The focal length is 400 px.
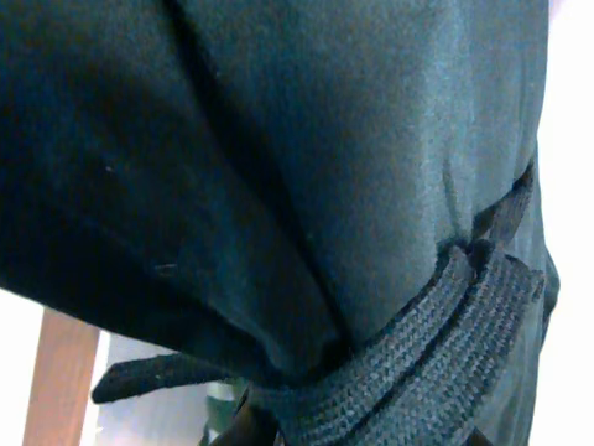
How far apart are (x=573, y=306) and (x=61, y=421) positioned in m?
0.477

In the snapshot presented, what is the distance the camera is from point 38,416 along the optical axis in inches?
16.64

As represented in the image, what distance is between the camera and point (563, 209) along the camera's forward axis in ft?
0.954

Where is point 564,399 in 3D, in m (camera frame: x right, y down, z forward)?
(0.200, 0.132, 0.279)

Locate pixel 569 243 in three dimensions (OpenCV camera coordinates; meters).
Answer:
(0.211, 0.016, 0.290)

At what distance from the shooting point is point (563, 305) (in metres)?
0.287

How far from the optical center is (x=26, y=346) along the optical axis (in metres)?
0.430

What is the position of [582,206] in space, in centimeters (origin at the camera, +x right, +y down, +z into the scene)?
(22.2, -1.3, 29.0)

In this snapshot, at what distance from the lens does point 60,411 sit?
16.38 inches

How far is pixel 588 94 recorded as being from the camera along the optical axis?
288 mm

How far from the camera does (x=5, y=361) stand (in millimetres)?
411

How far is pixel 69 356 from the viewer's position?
423mm

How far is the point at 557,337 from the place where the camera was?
0.285 meters
